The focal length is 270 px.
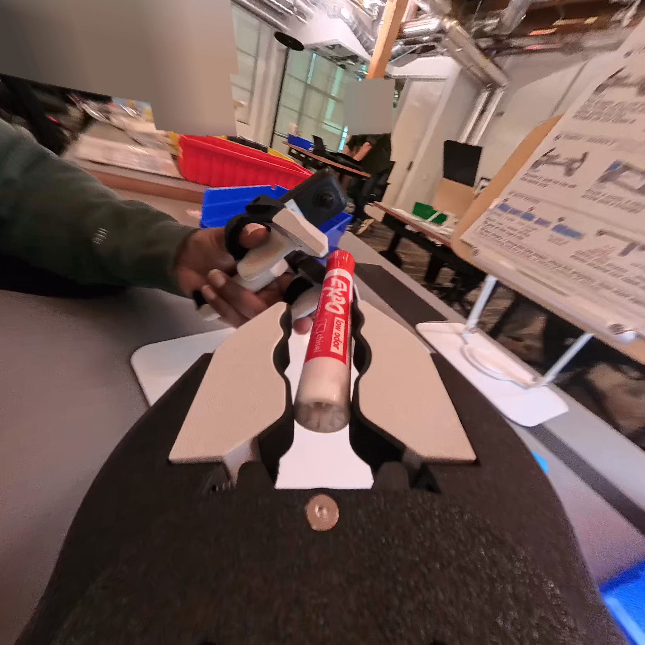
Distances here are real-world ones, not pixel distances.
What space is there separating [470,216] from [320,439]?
42.9cm

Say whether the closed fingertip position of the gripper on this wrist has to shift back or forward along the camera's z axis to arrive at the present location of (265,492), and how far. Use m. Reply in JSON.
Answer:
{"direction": "back", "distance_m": 0.092}

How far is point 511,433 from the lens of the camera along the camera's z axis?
0.221ft

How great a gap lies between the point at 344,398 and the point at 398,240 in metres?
2.753

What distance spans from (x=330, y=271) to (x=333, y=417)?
0.304 ft

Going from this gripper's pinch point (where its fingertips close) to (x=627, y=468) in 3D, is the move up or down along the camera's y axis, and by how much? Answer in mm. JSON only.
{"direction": "down", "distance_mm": 201}

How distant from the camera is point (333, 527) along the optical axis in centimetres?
4.8

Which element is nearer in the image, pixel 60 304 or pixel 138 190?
pixel 60 304

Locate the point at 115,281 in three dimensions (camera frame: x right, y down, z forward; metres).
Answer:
(-0.229, -0.046, 0.299)

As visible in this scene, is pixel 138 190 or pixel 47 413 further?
pixel 138 190

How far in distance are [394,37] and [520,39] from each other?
159.1 centimetres

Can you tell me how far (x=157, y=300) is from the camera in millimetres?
342

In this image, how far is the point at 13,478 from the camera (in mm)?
167

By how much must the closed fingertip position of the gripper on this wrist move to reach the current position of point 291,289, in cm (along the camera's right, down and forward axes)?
(-2.8, -2.2, 10.4)

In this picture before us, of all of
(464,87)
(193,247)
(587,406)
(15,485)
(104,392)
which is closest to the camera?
(15,485)

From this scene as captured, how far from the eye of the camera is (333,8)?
159.63 inches

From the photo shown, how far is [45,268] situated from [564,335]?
2318mm

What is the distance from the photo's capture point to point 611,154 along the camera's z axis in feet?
1.112

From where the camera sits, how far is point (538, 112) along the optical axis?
382.3 centimetres

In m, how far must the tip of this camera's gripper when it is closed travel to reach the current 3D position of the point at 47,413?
0.225

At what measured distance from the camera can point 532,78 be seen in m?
3.837

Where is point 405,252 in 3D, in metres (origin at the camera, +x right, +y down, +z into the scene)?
(1.324, -1.116, 4.293)

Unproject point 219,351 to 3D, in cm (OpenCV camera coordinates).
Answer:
(-3.6, 1.0, 9.4)

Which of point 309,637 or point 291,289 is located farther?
point 291,289

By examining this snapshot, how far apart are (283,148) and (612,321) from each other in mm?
5525

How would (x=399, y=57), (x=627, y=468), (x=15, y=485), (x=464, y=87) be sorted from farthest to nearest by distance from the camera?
(x=399, y=57), (x=464, y=87), (x=627, y=468), (x=15, y=485)

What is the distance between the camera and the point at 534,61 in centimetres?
379.7
